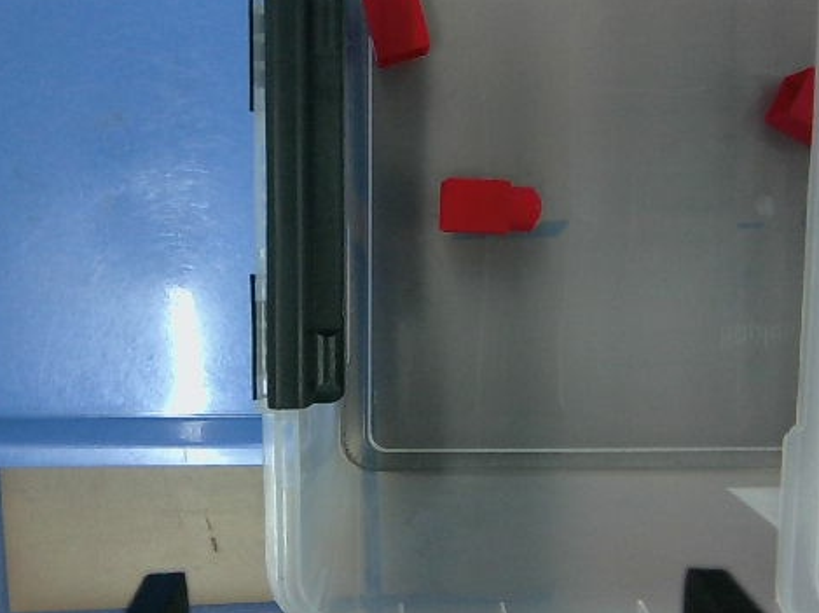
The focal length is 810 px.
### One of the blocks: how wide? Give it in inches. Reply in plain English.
In reality, one of the blocks is 1.3 inches wide.

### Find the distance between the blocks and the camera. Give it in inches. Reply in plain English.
The camera depth at the blocks is 18.1 inches.

